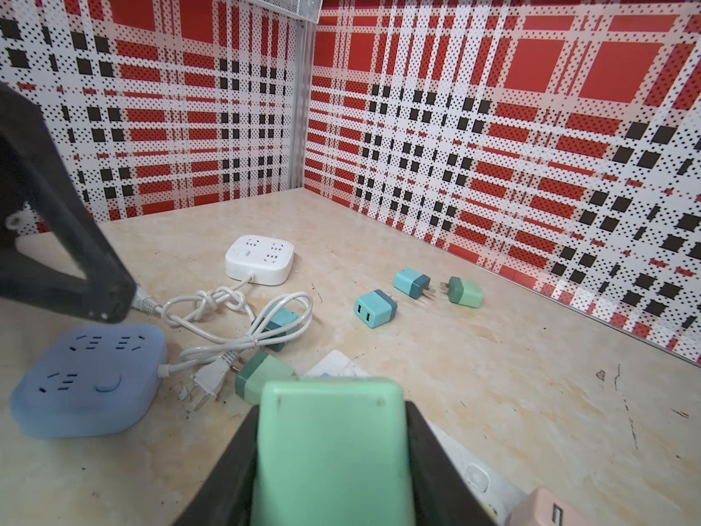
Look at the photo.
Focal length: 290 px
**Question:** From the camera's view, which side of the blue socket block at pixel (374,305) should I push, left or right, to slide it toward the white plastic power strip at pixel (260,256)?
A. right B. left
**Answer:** A

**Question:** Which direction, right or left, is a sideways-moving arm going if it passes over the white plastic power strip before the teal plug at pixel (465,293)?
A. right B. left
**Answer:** A

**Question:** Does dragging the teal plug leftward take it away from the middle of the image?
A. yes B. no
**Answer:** B

